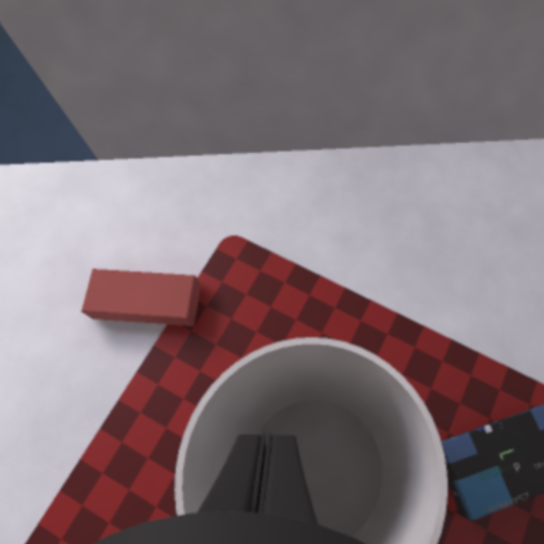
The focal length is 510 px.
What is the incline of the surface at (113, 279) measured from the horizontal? 1°.
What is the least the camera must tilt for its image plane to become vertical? 69°.
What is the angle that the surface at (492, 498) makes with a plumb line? 90°.
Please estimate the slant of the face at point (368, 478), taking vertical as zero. 90°.
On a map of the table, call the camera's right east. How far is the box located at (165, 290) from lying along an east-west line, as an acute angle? 6°.
